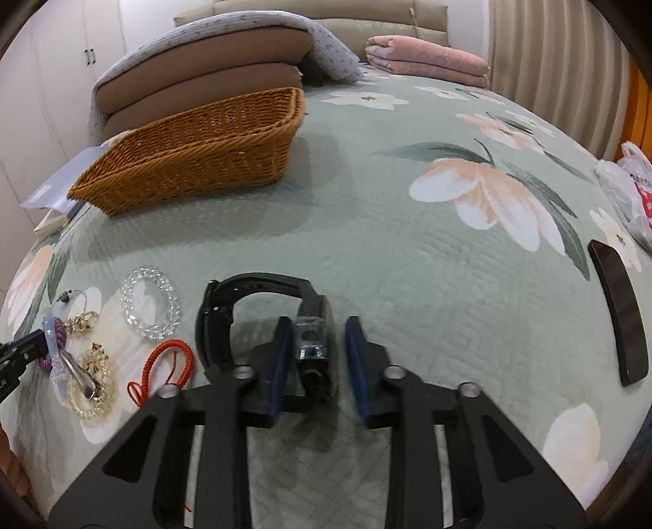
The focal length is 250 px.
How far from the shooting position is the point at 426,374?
111mm

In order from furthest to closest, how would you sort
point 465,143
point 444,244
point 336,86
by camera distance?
1. point 336,86
2. point 465,143
3. point 444,244

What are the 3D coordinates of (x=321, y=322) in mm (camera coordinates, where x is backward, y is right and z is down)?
(-101, 1, 25)

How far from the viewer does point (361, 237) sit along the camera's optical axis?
17.7cm

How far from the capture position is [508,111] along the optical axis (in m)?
0.581

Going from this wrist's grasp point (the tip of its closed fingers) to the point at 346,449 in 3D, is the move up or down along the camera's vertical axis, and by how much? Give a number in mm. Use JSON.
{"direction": "down", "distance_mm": 49}

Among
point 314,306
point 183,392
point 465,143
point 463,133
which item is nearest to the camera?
point 183,392

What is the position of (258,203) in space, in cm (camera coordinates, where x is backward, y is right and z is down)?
(-21.4, -5.2, -5.0)

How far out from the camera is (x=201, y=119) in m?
0.295

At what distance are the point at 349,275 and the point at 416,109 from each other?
1.483 feet

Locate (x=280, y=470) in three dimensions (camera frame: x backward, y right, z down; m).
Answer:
(-0.084, -0.017, 0.096)

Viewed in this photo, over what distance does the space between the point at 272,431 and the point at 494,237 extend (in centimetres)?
20.7

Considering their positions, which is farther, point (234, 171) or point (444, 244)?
point (234, 171)

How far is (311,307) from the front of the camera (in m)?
0.107

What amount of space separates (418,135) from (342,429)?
36.0 centimetres

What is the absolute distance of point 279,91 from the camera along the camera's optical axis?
0.284m

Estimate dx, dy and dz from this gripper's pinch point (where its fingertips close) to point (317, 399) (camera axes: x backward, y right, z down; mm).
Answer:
(35, -1, 22)

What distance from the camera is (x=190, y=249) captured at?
0.598 feet

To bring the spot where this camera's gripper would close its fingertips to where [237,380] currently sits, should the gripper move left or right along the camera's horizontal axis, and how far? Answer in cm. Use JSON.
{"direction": "left", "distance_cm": 2.7}

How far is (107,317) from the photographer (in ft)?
0.466

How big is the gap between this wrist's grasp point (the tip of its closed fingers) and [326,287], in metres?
0.030

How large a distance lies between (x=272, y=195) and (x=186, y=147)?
0.089m

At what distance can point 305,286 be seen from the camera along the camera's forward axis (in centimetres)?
11.6

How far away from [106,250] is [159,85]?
56.8 centimetres

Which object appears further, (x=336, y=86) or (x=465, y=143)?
(x=336, y=86)

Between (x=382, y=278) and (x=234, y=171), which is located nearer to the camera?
(x=382, y=278)

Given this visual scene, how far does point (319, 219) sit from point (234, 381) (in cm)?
14.4
